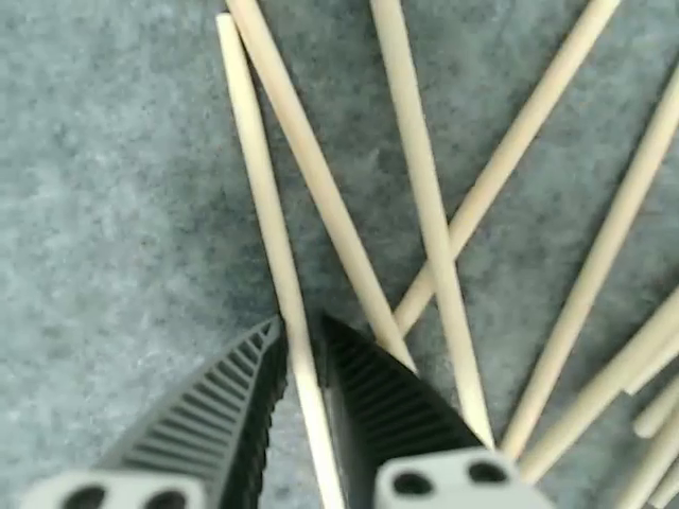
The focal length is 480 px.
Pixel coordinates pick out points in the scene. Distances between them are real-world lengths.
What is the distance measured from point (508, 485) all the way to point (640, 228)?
8.7cm

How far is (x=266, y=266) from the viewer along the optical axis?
13.3cm

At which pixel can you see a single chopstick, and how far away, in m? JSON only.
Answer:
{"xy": [260, 180], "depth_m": 0.120}

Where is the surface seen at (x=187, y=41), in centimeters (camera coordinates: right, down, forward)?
(-3.2, -4.8, 11.1)

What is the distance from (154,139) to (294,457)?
4.08 inches

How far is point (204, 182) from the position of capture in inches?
4.87

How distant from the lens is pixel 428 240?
12.4cm

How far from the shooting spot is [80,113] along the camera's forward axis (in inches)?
4.60

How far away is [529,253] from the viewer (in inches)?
5.17

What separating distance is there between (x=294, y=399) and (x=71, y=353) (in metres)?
0.067

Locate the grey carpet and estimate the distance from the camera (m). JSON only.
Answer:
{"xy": [118, 191], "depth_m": 0.124}

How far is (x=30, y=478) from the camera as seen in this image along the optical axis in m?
0.162

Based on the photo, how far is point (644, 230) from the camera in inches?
4.99

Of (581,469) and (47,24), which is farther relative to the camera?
(581,469)

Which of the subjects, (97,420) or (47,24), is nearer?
(47,24)

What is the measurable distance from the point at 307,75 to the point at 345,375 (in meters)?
0.071

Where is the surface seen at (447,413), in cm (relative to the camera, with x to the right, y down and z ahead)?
(2.2, 3.1, 9.1)

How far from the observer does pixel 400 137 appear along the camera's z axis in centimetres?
12.2
